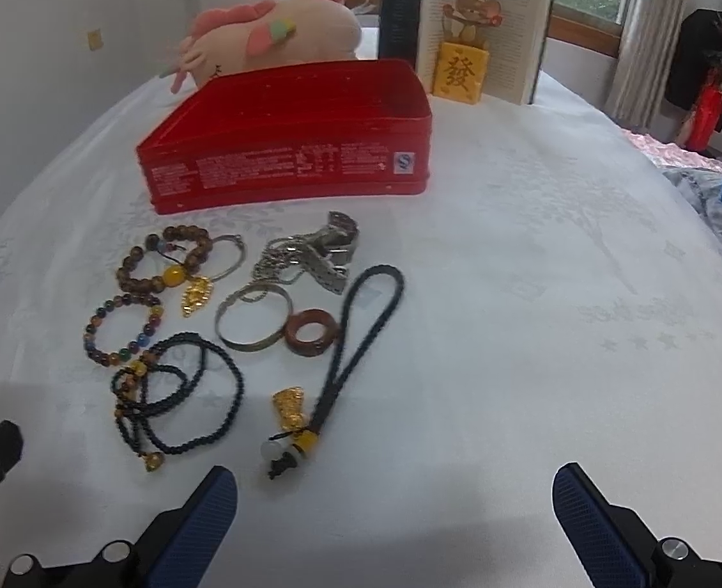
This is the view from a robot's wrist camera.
Who is nearer to the camera, pixel [685, 411] or pixel [648, 193]? -> pixel [685, 411]
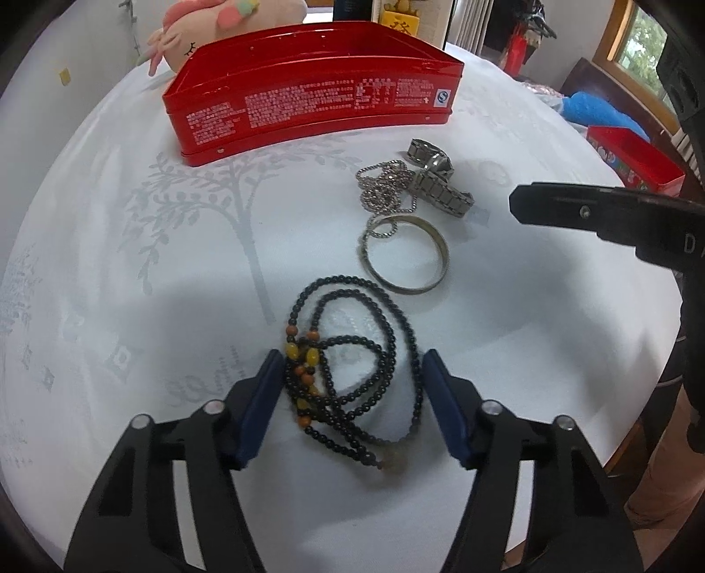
Who is nearer to the camera, pixel [227, 288] or pixel [172, 437]? -> pixel [172, 437]
